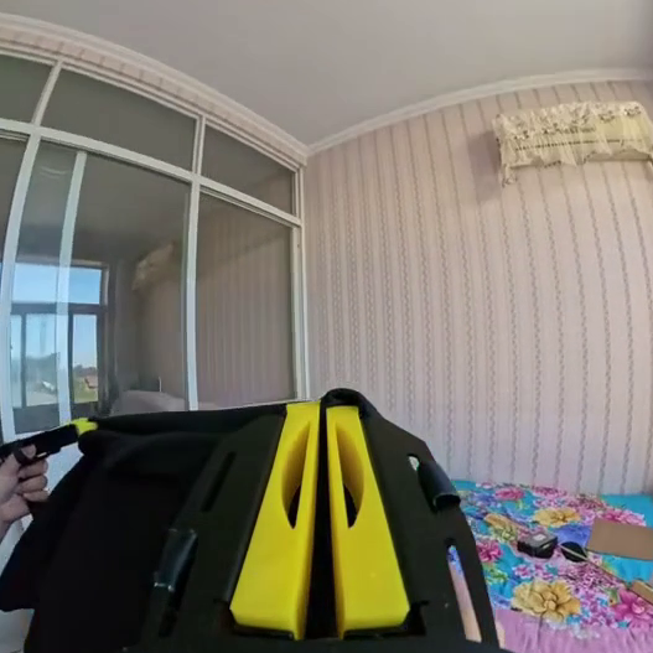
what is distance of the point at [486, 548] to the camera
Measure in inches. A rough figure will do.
The camera is 41 inches from the point at [486, 548].
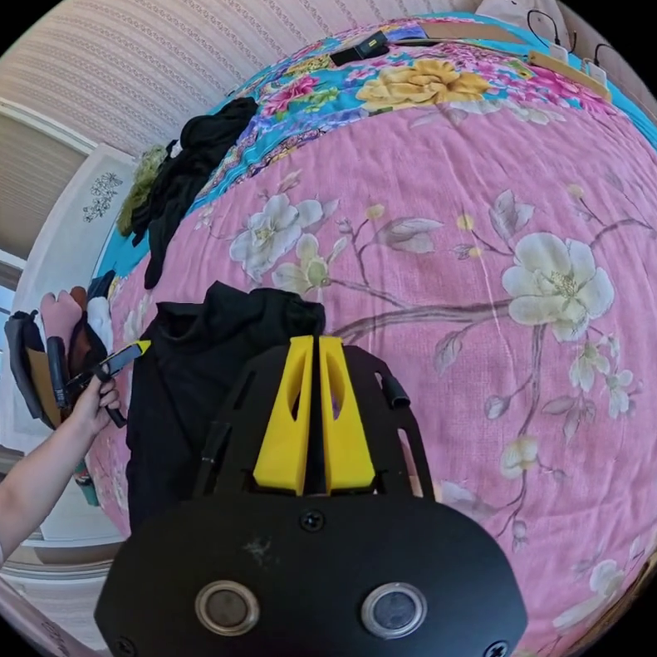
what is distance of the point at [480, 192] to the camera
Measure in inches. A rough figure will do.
The camera is 6 inches from the point at [480, 192].
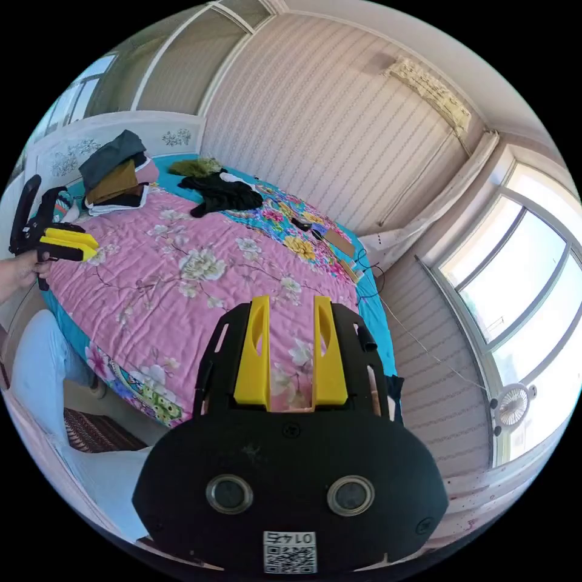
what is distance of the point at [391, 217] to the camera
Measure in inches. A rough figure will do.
The camera is 65 inches from the point at [391, 217].
